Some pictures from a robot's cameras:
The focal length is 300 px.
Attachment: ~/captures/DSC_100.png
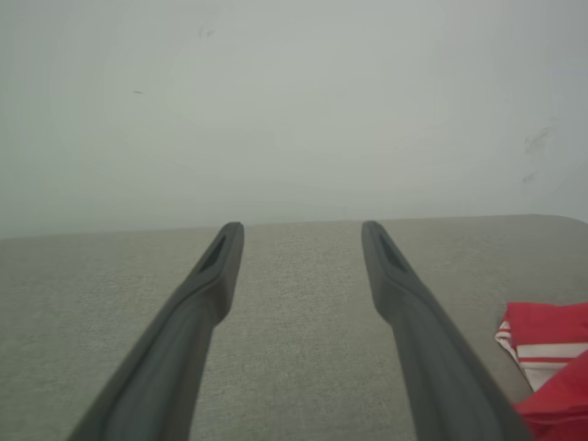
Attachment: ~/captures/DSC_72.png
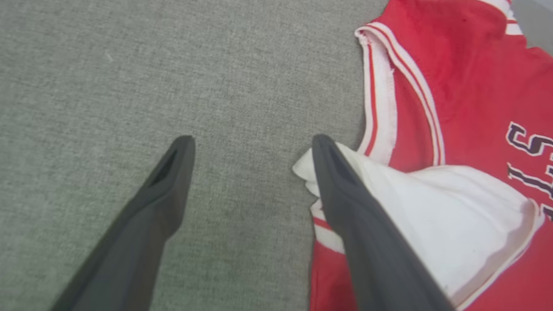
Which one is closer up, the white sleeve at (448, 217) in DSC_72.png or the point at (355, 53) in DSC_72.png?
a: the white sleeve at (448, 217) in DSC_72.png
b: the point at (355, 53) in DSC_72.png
a: the white sleeve at (448, 217) in DSC_72.png
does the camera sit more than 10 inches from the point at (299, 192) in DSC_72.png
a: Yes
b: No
b: No
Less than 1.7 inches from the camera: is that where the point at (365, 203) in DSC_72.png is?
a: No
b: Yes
a: No
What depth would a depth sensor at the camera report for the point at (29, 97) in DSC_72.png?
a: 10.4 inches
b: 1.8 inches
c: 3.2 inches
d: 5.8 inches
d: 5.8 inches
